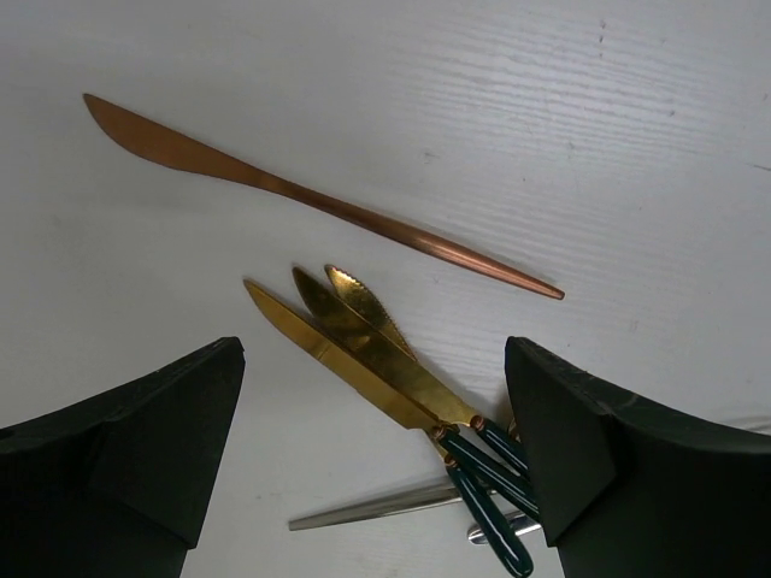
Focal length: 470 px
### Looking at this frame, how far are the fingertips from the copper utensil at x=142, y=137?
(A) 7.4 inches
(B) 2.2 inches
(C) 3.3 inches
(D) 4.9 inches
(D) 4.9 inches

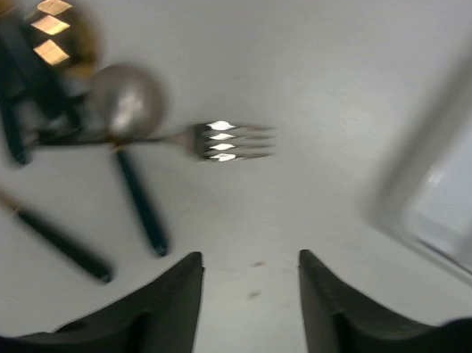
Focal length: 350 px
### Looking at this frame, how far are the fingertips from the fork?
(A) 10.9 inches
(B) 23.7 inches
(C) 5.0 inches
(C) 5.0 inches

